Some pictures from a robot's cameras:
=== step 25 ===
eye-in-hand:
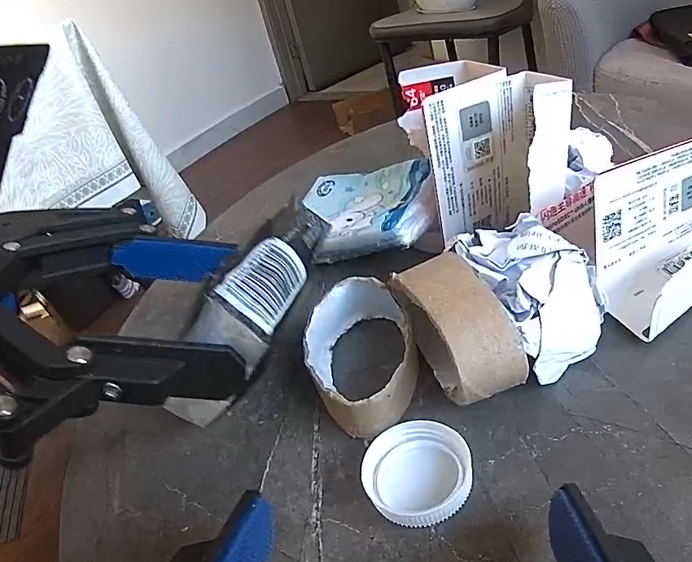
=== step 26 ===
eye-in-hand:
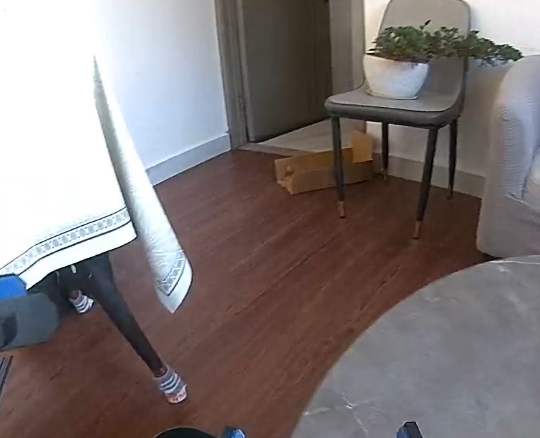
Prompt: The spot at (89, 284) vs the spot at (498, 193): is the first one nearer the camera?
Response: Yes.

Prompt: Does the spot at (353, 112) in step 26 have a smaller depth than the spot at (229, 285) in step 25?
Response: No.

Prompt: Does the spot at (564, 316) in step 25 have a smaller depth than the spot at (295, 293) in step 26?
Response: Yes.

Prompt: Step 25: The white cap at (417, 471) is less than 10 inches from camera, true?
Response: Yes.

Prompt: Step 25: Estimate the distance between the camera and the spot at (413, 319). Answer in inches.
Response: 6.4

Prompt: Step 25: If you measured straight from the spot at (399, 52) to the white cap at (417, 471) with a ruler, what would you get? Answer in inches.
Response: 119.4

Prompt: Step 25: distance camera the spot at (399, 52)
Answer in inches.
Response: 109.8

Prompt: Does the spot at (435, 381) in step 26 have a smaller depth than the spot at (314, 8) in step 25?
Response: Yes.

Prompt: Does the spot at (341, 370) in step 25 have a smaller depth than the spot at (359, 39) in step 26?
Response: Yes.

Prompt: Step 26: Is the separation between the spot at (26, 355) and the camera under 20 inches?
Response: No.

